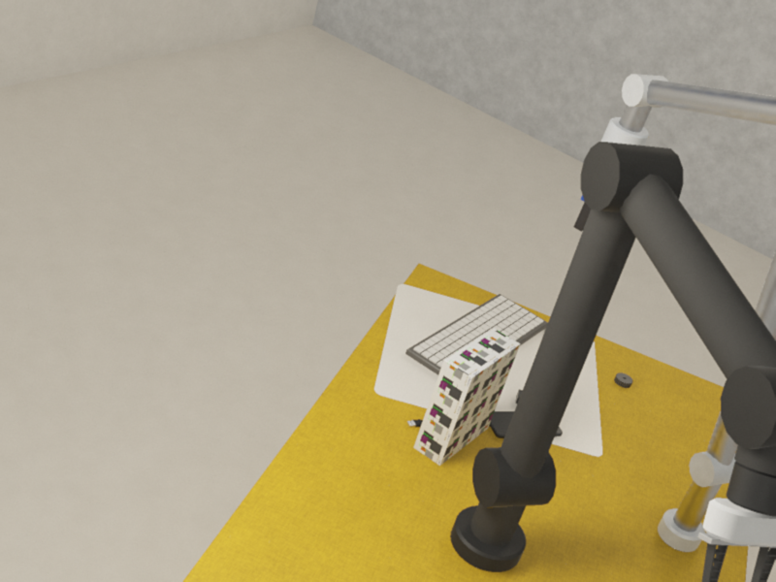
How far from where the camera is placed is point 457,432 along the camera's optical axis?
186.1 centimetres

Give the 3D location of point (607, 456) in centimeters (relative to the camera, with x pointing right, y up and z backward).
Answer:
(40.6, -30.6, -202.2)

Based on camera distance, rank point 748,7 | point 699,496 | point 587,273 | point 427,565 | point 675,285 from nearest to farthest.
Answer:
point 675,285 → point 587,273 → point 427,565 → point 699,496 → point 748,7

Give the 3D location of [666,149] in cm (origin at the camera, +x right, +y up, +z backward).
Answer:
(35.9, 18.2, -140.7)

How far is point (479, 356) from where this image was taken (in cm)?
183.4

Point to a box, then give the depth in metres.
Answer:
(466, 395), 1.797 metres

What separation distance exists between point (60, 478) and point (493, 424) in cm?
134.6

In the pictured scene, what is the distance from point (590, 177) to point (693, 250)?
18.3 centimetres

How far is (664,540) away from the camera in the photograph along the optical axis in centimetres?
185.4

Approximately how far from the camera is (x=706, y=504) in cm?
181.2

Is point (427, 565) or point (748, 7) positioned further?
point (748, 7)

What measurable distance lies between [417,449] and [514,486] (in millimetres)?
313

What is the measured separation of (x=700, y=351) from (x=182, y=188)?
2.097 metres

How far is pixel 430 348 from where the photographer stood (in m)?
2.140

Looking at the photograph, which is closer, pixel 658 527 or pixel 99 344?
pixel 658 527

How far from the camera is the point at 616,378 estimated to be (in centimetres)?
223.6

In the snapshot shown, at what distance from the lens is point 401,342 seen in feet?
7.092

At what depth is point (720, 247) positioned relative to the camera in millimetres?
5051
